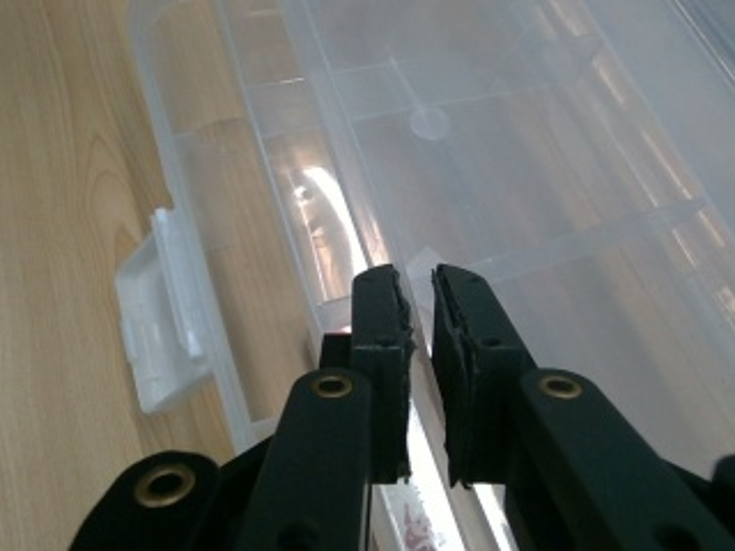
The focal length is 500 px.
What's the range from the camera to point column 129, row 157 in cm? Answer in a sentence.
It's about 31 centimetres away.
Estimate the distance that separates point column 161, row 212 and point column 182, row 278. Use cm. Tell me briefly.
Looks like 3 centimetres.
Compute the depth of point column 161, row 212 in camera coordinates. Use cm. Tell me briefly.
Maybe 19 centimetres.
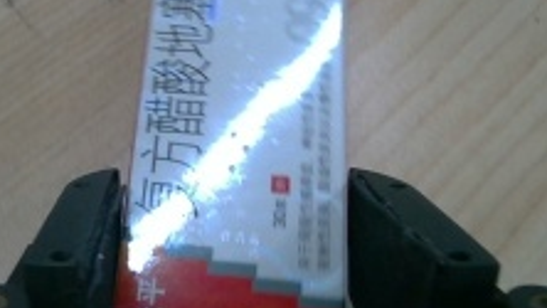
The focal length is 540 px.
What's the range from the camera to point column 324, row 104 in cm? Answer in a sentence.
It's about 10 centimetres away.
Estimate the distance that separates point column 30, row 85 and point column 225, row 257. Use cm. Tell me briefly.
Looks like 7 centimetres.
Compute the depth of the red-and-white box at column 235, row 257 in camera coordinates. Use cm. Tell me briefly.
Maybe 9 centimetres.
